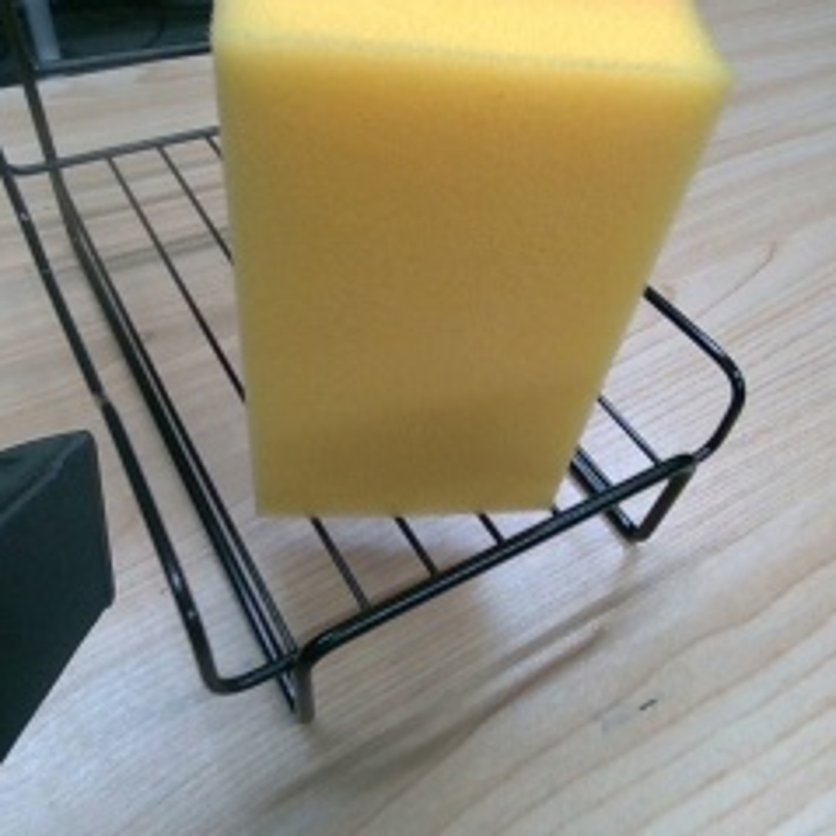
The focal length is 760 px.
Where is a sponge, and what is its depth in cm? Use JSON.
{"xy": [466, 134], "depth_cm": 10.3}
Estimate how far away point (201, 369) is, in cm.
24.6
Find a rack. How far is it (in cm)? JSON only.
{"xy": [134, 197], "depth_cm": 29.6}
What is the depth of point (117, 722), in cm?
17.6
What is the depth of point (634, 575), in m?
0.215
